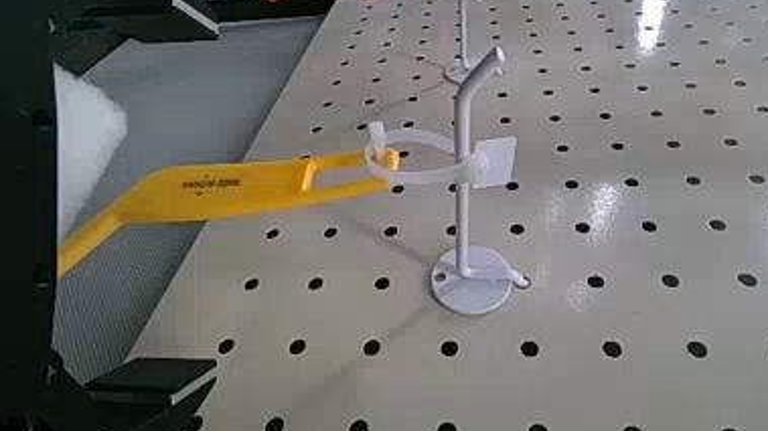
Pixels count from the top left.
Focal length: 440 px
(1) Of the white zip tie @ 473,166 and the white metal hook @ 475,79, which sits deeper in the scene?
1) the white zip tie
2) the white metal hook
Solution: 1) the white zip tie
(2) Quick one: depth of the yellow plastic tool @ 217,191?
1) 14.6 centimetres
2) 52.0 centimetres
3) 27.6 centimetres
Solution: 1) 14.6 centimetres
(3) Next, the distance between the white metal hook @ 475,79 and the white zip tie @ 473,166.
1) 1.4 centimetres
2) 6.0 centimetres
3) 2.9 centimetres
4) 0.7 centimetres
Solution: 3) 2.9 centimetres
